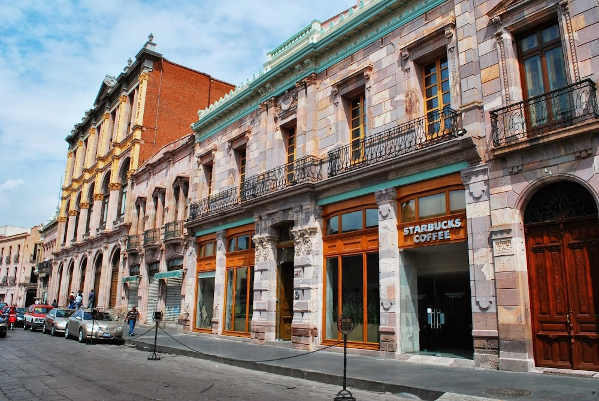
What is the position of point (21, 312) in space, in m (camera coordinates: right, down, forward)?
(-17.52, 7.07, 29.52)

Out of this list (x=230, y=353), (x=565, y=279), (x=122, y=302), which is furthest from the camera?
(x=122, y=302)

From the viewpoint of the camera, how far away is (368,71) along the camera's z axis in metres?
15.7

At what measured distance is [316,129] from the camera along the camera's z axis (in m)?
17.5

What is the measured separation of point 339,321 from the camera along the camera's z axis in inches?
326

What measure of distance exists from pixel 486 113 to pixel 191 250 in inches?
643

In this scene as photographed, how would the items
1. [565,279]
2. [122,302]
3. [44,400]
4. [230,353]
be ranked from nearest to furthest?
[44,400] < [565,279] < [230,353] < [122,302]

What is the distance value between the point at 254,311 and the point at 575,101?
1302cm

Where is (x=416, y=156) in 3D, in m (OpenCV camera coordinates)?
(3.24, -1.21, 12.99)

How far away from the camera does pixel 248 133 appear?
21.2m

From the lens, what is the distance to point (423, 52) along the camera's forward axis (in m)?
14.1

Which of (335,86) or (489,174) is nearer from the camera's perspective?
(489,174)

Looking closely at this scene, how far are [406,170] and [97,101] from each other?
39.0 m

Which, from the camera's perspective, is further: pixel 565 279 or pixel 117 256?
pixel 117 256

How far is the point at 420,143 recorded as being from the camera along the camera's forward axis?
13.1 meters

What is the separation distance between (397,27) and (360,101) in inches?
109

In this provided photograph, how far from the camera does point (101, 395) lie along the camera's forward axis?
302 inches

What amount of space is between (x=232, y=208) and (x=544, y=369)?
1357cm

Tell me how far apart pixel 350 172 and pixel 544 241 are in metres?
6.10

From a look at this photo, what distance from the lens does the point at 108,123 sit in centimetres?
4112

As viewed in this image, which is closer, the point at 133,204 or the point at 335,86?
the point at 335,86

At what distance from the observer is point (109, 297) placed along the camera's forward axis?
33.7 m

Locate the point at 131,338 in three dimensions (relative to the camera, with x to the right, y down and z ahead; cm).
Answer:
(-694, 569, 1933)
